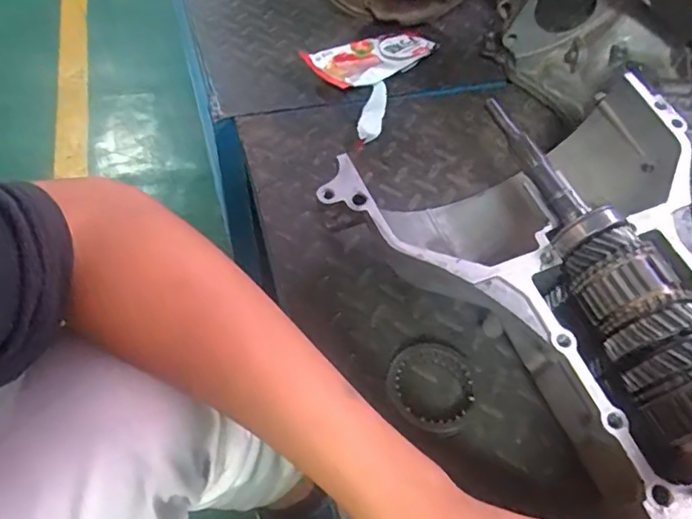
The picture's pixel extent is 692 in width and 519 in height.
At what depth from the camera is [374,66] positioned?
2.278ft

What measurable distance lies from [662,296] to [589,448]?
0.368ft

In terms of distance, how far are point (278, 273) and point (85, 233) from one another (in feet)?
0.733

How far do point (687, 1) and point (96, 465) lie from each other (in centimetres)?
64.3

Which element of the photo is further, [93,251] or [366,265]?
[366,265]

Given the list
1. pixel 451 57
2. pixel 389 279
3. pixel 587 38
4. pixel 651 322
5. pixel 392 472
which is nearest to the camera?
pixel 392 472

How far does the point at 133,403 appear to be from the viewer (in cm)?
31.6

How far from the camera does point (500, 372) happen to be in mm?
451

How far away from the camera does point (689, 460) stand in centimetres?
30.0

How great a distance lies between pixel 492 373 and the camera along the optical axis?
17.74 inches

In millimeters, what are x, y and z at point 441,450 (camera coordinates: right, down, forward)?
(72, 145, 420)

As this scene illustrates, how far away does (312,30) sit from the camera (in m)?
0.800

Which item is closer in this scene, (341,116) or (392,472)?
(392,472)

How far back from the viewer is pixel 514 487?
413 millimetres

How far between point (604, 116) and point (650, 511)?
34.2cm

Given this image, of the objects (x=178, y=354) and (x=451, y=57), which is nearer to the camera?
(x=178, y=354)

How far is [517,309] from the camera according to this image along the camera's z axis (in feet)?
1.178

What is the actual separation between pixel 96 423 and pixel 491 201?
391mm

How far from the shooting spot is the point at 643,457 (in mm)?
314

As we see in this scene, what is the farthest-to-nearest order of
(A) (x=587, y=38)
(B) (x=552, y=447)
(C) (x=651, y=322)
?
(A) (x=587, y=38) → (B) (x=552, y=447) → (C) (x=651, y=322)

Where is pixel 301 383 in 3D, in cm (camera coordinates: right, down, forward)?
(-2.4, 6.8, 30.3)

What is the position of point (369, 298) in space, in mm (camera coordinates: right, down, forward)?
(20, 34, 486)

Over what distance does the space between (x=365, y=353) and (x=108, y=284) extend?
0.728ft
